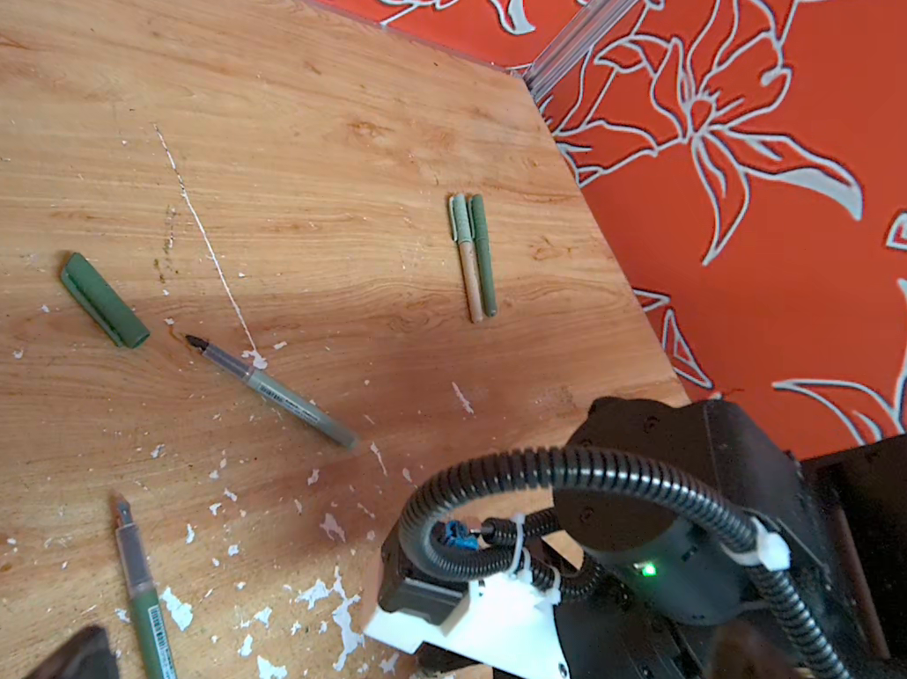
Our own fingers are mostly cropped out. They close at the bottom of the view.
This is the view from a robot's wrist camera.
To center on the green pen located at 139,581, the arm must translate left.
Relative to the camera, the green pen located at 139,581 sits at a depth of 27.4 cm.
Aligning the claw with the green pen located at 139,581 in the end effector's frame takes 12.0 cm to the left and 13.7 cm down.
